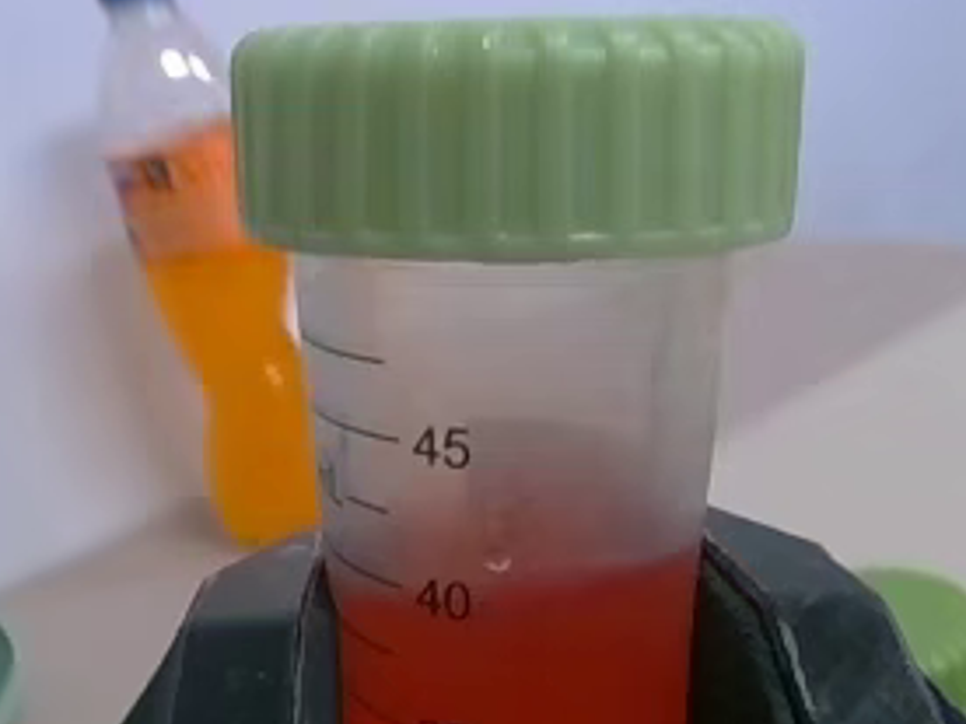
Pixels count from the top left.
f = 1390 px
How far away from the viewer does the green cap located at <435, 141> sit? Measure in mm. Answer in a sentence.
The z-distance from the camera to the green cap located at <435, 141> is 70 mm.
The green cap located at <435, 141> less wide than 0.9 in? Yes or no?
Yes.
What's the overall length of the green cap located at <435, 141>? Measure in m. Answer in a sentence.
The longest side of the green cap located at <435, 141> is approximately 0.030 m.
